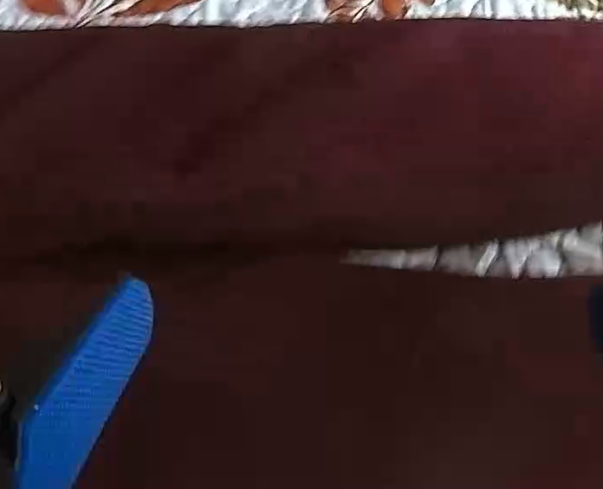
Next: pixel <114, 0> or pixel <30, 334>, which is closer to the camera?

Pixel <30, 334> is in front.

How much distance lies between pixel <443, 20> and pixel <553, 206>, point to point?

Around 0.140 metres, point to point.

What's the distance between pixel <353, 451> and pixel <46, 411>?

Just about 0.178 metres.

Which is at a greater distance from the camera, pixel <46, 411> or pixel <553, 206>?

That's pixel <553, 206>.

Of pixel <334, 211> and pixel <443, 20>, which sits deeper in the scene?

Pixel <443, 20> lies farther out.

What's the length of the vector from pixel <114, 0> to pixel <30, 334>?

That's roughly 0.235 metres.

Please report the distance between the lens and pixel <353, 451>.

Maybe 0.229 metres.

